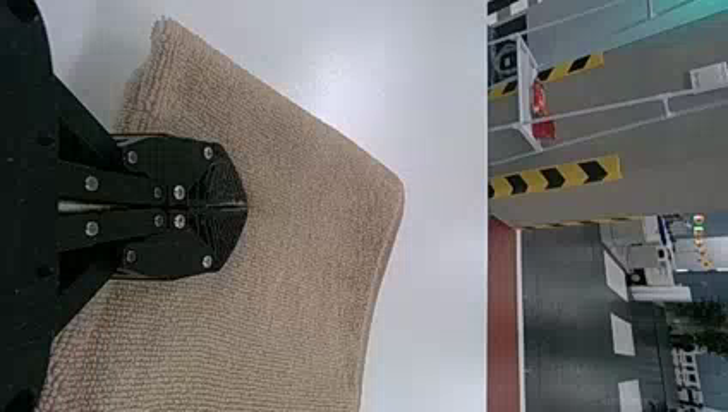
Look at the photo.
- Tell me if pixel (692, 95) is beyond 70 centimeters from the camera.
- yes
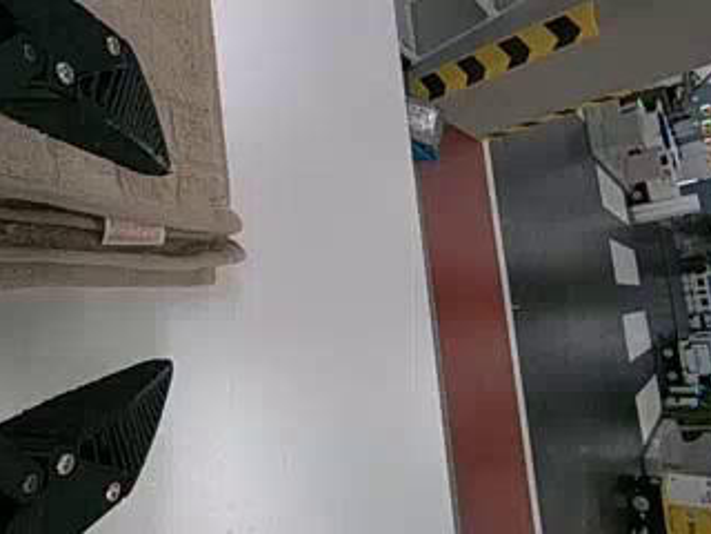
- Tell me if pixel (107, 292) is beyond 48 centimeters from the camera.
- no
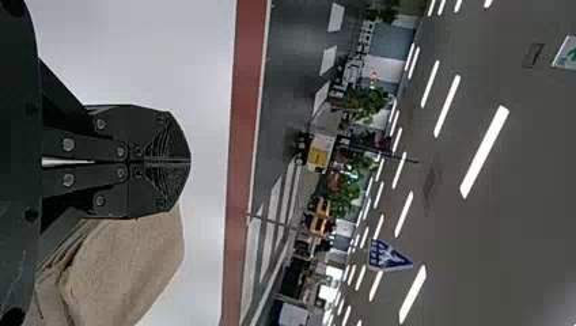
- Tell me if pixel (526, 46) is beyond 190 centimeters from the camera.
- yes
